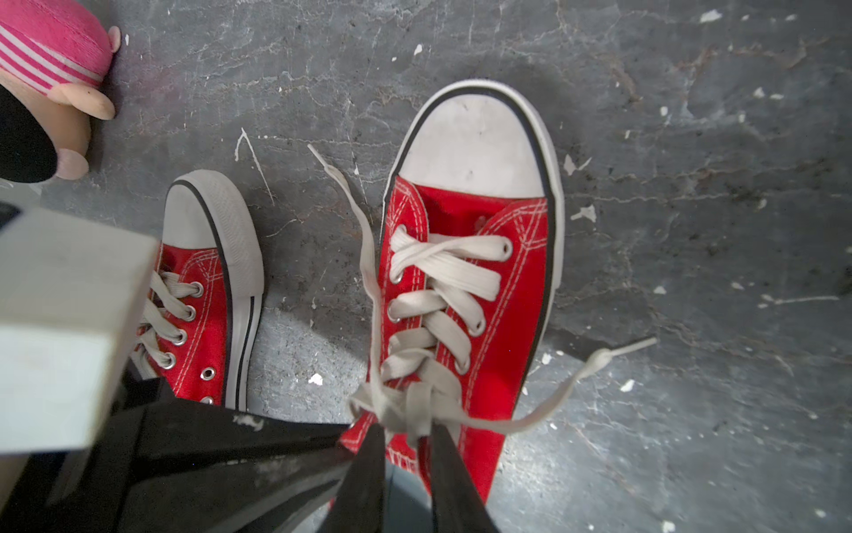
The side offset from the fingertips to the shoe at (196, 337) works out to 14.4 cm to the left.
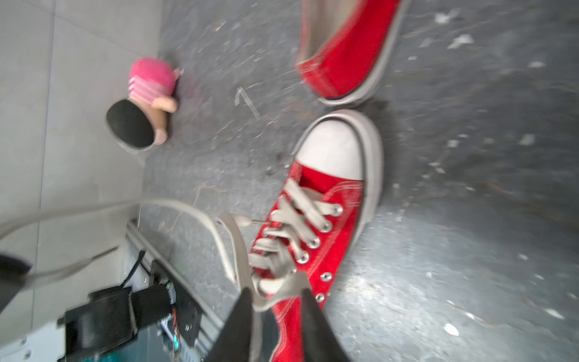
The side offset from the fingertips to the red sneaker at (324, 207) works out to 3.6 cm to the right.
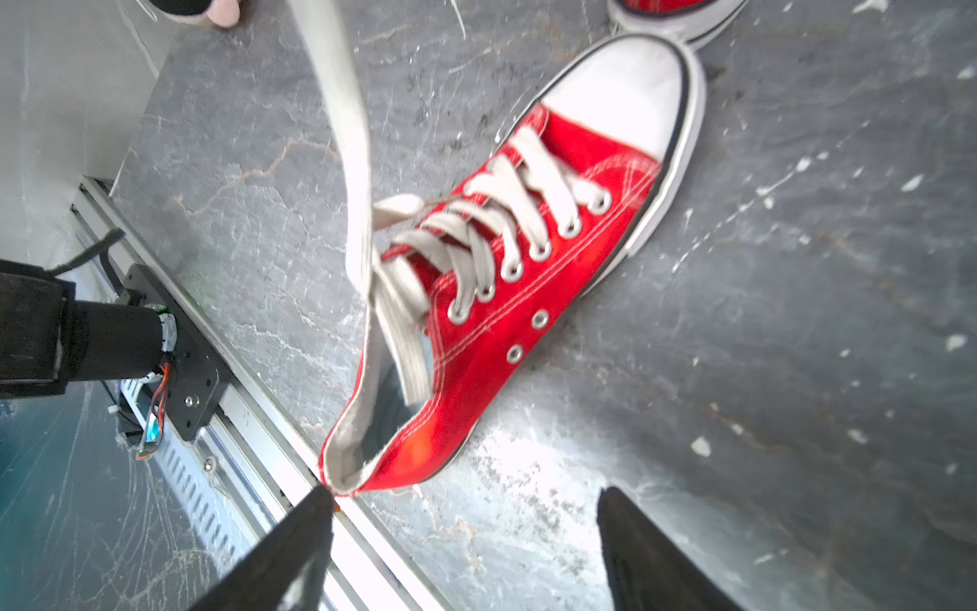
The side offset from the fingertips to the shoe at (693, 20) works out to 10.5 cm to the right.
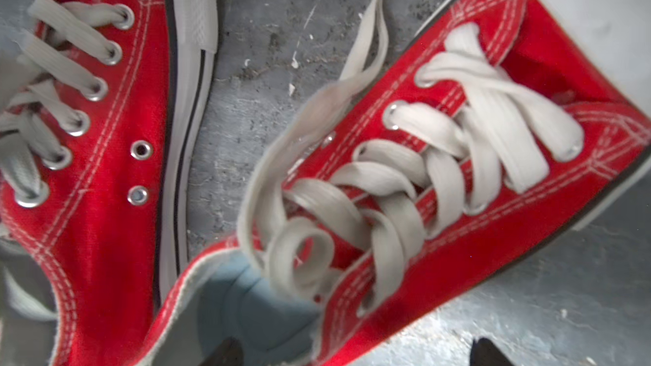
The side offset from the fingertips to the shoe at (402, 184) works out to 1.2 cm to the right.
